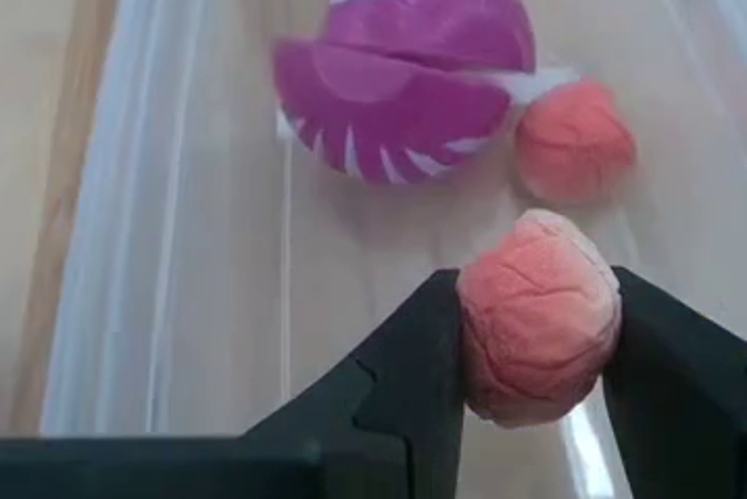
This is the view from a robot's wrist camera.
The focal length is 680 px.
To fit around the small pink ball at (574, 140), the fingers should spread 0.03 m.
